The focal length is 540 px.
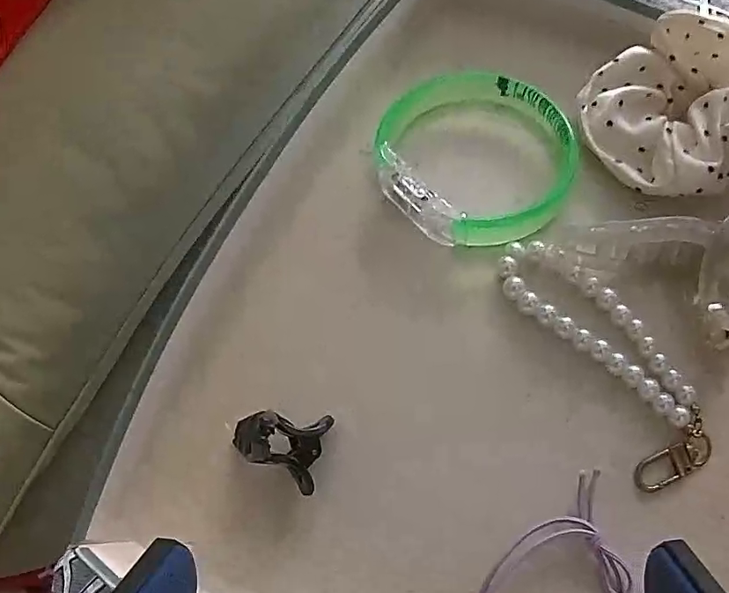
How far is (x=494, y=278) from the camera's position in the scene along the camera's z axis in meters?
0.188

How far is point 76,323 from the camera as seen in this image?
1.229 ft

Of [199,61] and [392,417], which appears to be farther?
[199,61]

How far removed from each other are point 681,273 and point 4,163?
515 mm

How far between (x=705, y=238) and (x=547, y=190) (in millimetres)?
62

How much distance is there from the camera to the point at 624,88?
188mm

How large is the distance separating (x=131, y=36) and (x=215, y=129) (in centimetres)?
13.6

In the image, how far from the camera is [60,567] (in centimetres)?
24.8

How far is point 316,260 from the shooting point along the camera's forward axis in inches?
7.96

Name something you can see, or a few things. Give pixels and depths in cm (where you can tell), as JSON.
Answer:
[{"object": "green sofa", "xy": [62, 166], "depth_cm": 38.8}, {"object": "shallow beige tray", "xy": [327, 333], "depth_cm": 19.2}, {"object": "pearl chain", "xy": [600, 351]}, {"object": "green bangle", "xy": [476, 157]}, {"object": "polka-dot scrunchie", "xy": [696, 113], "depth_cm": 17.3}]

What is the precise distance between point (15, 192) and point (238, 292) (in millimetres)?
334

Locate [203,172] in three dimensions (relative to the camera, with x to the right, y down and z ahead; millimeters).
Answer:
(-131, -104, 425)

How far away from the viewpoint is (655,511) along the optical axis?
152 millimetres

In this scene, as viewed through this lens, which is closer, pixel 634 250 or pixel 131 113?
pixel 634 250

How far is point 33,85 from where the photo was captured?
1.437 ft

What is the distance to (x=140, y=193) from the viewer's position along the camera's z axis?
1.292 ft

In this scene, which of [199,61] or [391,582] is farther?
[199,61]

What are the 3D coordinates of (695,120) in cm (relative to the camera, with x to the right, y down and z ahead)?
(12.2, -7.3, 17.3)
